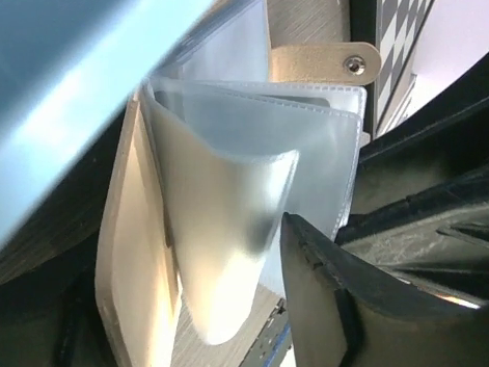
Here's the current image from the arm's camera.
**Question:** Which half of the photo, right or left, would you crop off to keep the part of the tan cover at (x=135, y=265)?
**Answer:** Right

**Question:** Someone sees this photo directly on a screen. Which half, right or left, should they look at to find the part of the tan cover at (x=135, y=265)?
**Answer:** Left

